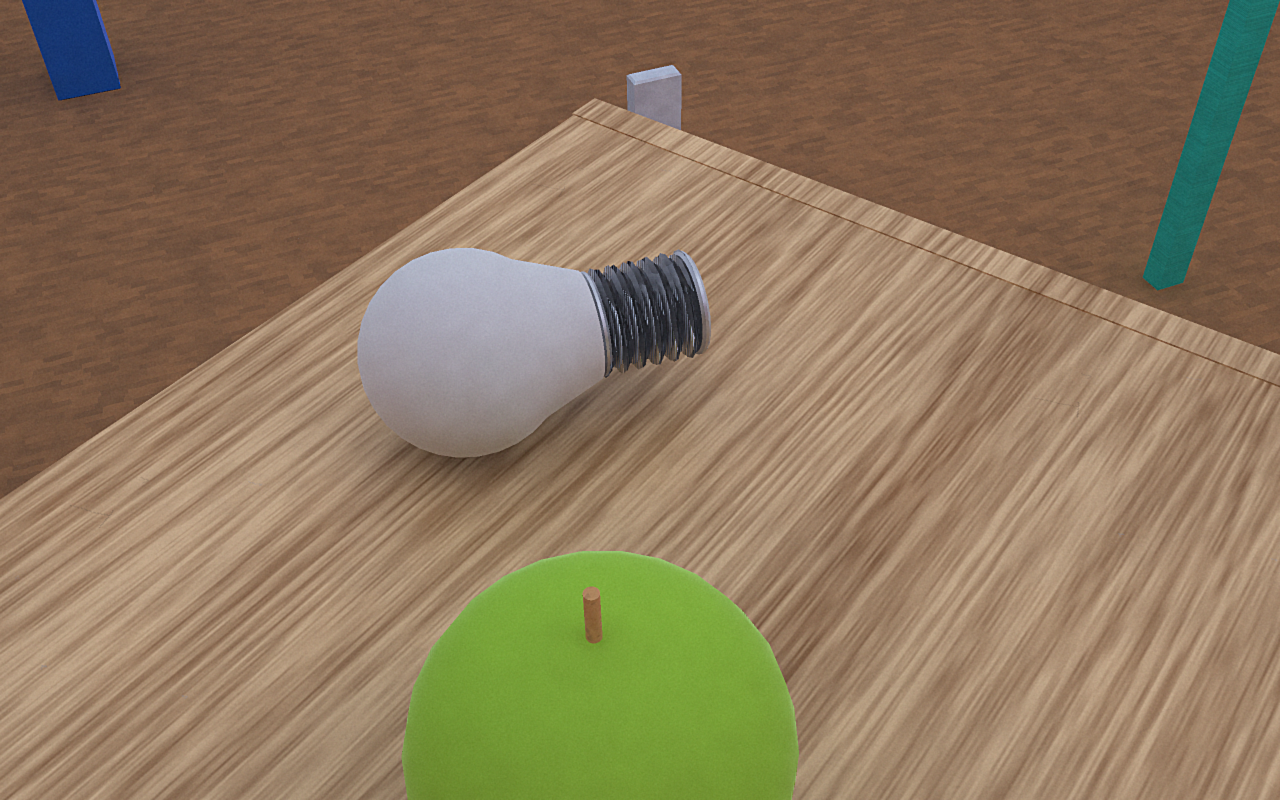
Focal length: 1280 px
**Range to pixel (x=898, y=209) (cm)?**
293.3 centimeters

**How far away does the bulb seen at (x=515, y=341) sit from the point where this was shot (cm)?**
27.2 centimeters

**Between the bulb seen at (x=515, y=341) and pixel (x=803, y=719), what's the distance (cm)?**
9.7 centimeters

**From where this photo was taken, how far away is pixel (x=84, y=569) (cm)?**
27.8 centimeters

